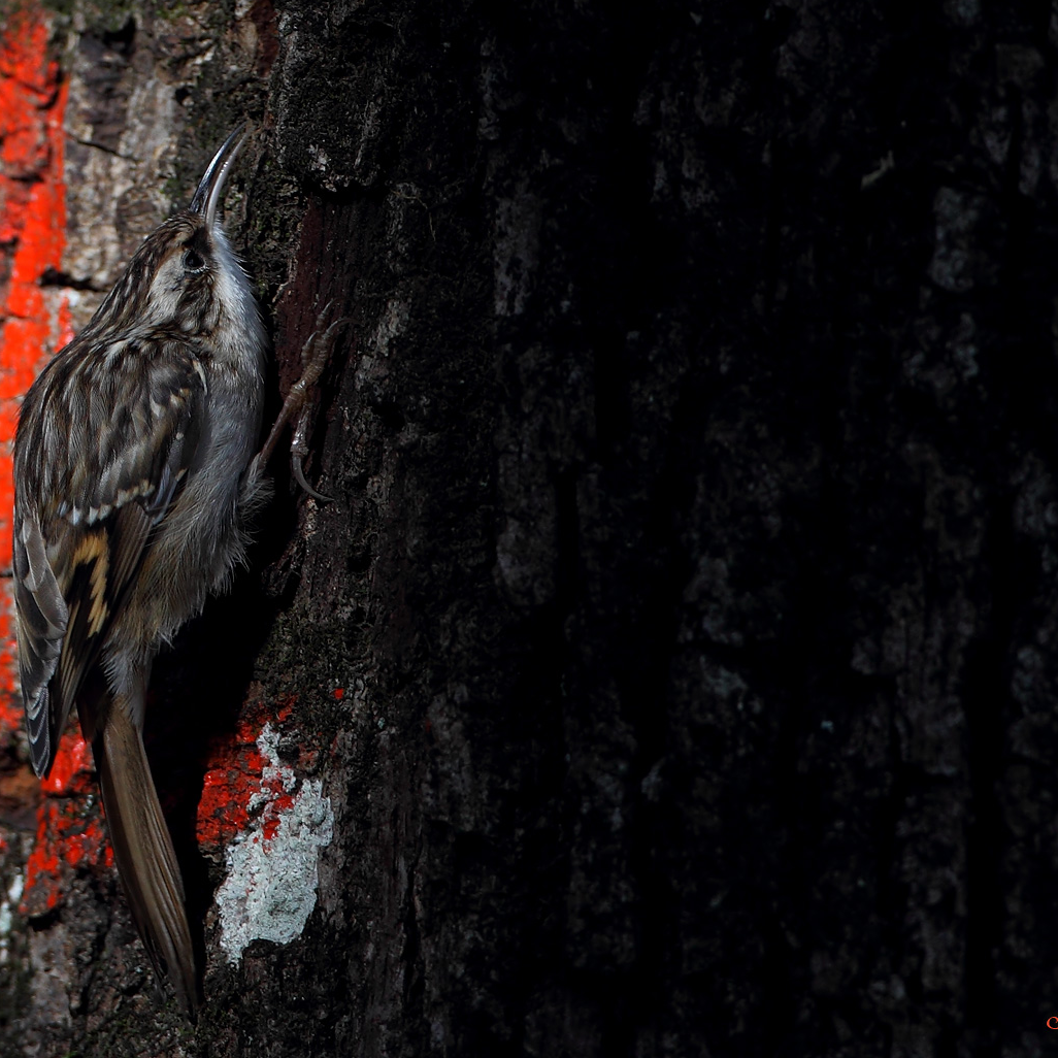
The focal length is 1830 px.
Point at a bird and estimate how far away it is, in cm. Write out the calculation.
Pixel: (136, 522)
Endpoints: (184, 1009), (231, 135)
Size in the image = √((231 - 184)² + (1009 - 135)²) = 875 px
Actual size ≈ 12.2 cm
Depth = focal length × actual size / size in the image = 1830 × 12.2 / 875 = 25.5 cm
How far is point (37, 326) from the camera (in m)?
0.252
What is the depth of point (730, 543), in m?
0.178
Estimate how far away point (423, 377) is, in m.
0.195
